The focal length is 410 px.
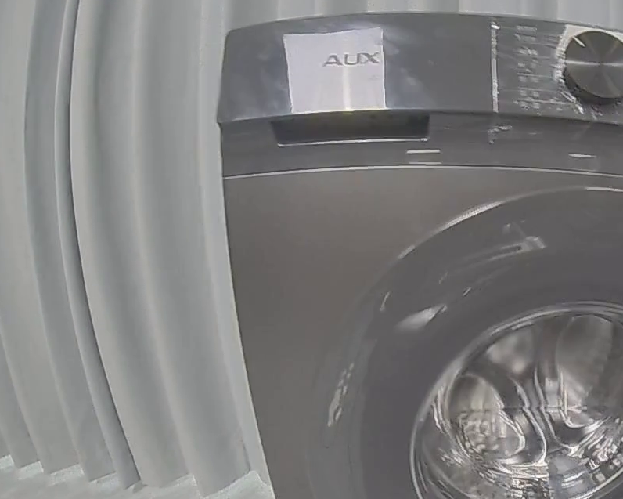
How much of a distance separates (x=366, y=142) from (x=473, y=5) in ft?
2.326

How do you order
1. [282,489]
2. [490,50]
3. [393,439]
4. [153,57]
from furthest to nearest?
[153,57] → [282,489] → [393,439] → [490,50]

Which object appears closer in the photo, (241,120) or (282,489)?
(241,120)

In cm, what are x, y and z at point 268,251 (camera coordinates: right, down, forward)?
(-3.5, 0.2, 34.9)

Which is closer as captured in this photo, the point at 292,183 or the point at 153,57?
the point at 292,183

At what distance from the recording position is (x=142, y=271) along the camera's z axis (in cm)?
100.3

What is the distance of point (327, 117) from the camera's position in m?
0.318

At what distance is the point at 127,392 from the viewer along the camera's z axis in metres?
1.020

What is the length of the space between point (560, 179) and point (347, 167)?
16.3 cm

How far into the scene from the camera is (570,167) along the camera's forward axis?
26.9cm

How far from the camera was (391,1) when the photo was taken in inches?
31.77

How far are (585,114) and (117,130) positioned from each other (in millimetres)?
986

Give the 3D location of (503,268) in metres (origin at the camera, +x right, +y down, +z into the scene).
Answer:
(0.136, 0.010, 0.273)

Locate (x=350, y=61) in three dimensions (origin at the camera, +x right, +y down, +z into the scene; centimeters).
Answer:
(2.2, -14.2, 31.0)

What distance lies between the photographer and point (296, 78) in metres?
0.321

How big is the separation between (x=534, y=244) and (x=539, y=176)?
0.056 metres

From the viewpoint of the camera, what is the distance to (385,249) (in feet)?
1.052

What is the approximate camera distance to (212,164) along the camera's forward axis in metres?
0.929

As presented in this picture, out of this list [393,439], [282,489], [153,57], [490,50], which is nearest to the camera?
[490,50]

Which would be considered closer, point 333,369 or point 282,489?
point 333,369

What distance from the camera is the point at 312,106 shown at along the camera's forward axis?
1.032 feet

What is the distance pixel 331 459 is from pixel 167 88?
2.908 ft

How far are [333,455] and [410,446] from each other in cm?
6.9
